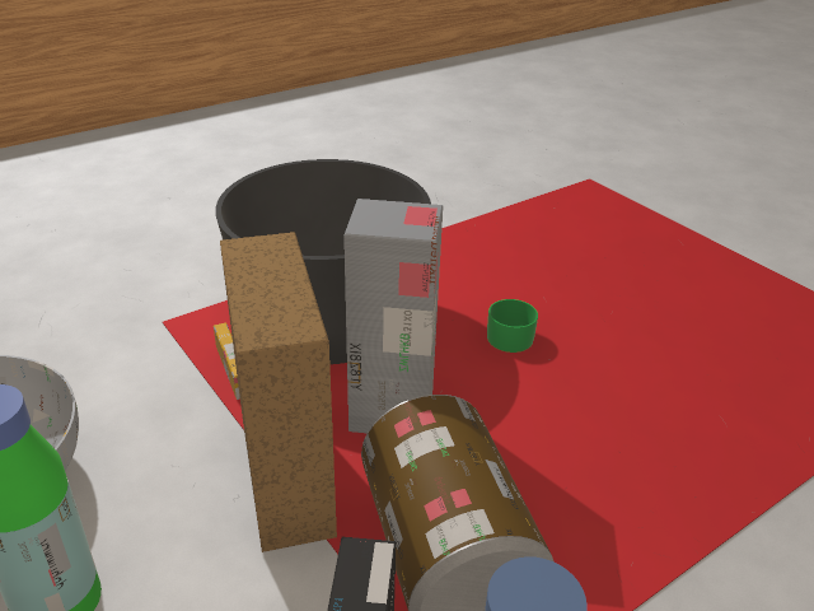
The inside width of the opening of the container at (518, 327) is 3 centimeters.
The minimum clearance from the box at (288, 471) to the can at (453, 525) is 2 centimeters.
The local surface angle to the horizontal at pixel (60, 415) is 57 deg.
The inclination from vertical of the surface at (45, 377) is 5 deg.
